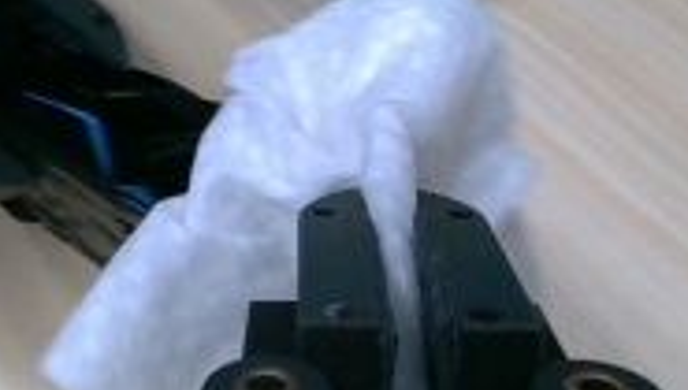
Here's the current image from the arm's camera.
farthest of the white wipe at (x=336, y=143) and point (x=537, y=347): The white wipe at (x=336, y=143)
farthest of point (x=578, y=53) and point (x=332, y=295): Point (x=578, y=53)
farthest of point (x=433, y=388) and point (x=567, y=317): Point (x=567, y=317)
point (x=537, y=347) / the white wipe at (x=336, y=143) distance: 1.5in
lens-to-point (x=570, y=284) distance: 7.3in
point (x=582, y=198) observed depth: 7.8in
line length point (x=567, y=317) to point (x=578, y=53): 3.2in
